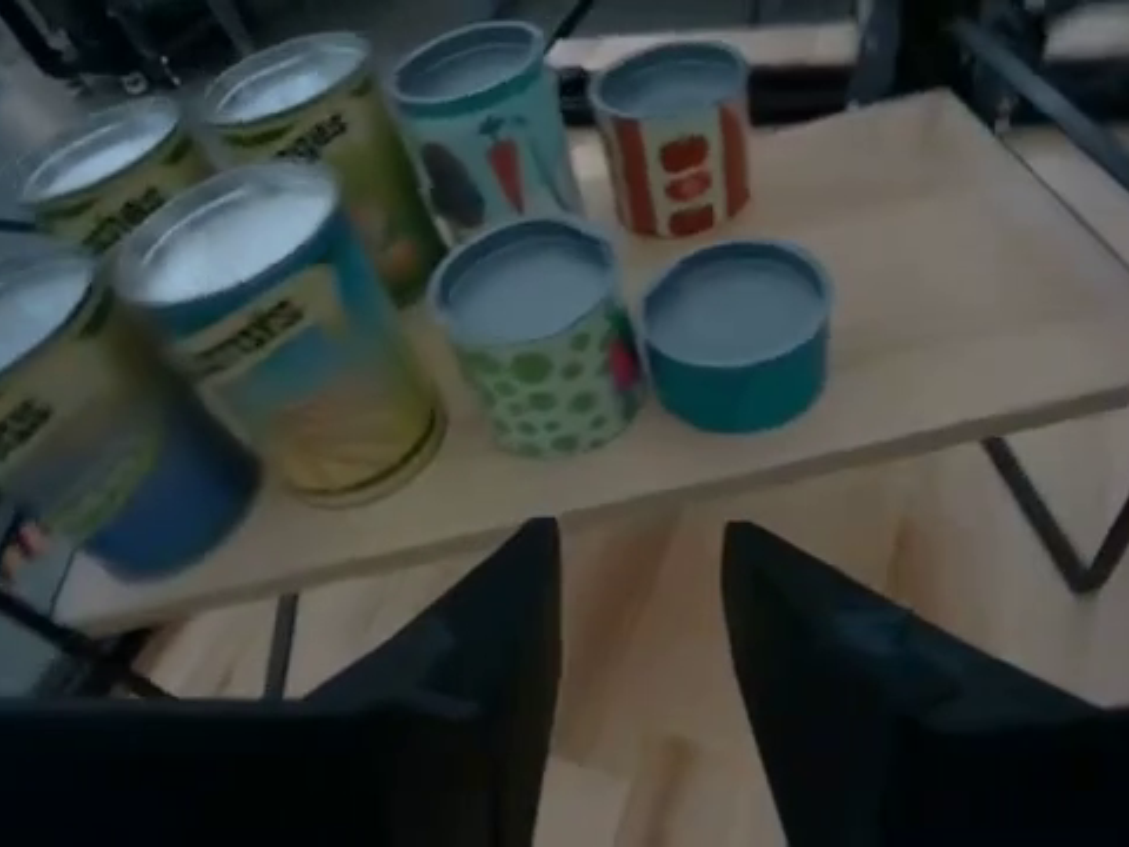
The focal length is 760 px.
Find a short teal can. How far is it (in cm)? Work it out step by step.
Position in the image: (739, 297)
Opposite edges: (645, 336), (829, 336)
Span in the image = 829 − 645 = 184 px
Actual span ≈ 5.9 cm
Distance from the camera = focal length × actual span / span in the image = 760 × 5.9 / 184 = 24.4 cm
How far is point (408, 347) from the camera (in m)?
0.27
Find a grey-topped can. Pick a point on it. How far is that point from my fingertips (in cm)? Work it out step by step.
Where the fingertips would meet: pixel (656, 563), depth ≈ 11.0 cm
Grey-topped can: pixel (525, 304), depth ≈ 24.5 cm
Ahead = object depth − fingertip depth = 24.5 − 11.0 = 13.5 cm
Right of the fingertips ≈ -3.0 cm
Down from the fingertips ≈ -5.9 cm
Total distance = √(ahead² + right² + down²) = √(13.5² + (-3.0)² + (-5.9)²) = 15.0 cm
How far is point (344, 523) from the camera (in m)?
0.27
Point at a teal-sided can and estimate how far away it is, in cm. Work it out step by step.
Position in the image: (473, 83)
Opposite edges: (410, 143), (557, 113)
Span in the image = √((557 − 410)² + (143 − 113)²) = 150 px
Actual span ≈ 5.9 cm
Distance from the camera = focal length × actual span / span in the image = 760 × 5.9 / 150 = 29.9 cm
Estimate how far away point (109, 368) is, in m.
0.23
